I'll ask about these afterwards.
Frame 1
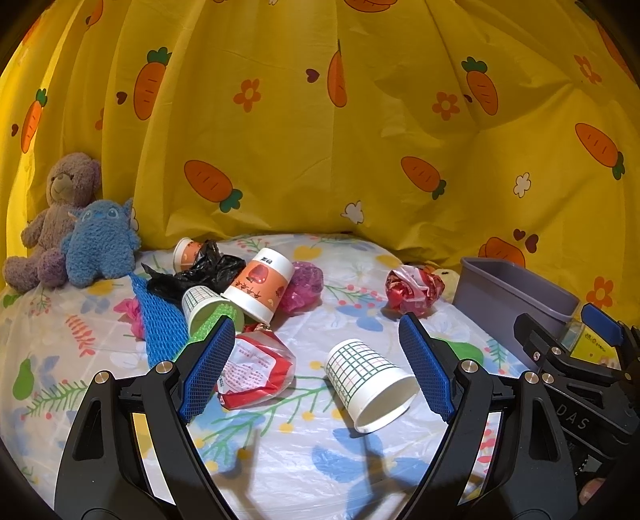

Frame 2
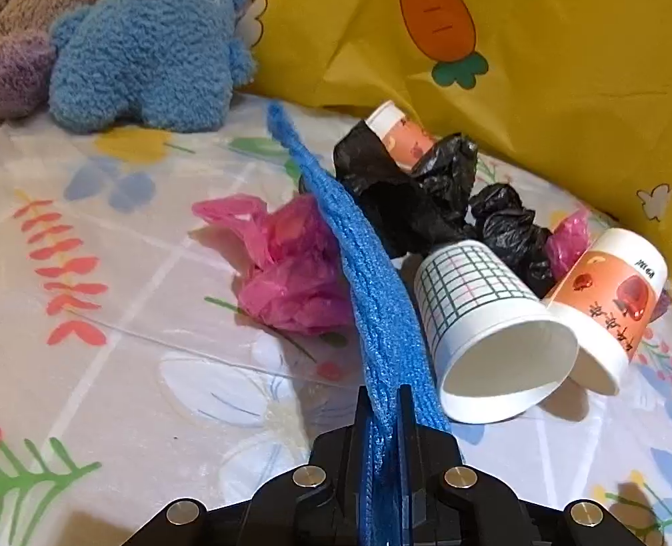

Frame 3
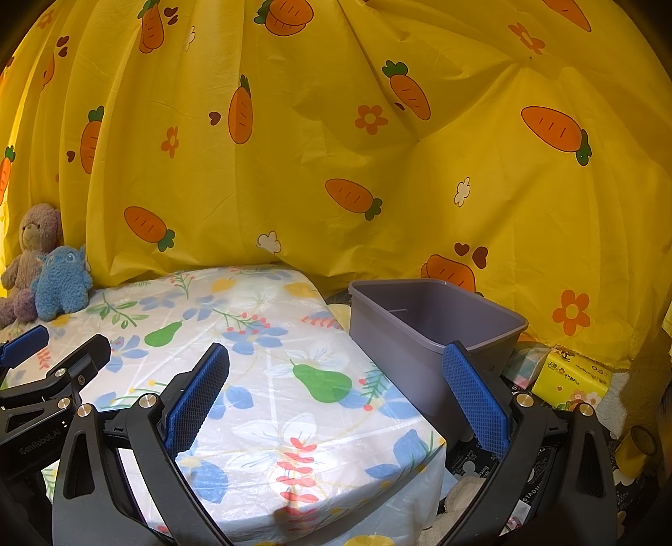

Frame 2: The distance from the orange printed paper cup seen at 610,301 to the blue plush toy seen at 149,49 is 36.7 cm.
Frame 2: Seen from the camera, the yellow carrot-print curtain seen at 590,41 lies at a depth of 32.3 cm.
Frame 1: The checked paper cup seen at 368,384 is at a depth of 16.9 cm.
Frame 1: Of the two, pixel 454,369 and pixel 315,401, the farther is pixel 315,401.
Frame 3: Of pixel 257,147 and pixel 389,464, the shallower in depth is pixel 389,464.
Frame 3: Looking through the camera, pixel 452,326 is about 47.1 cm away.
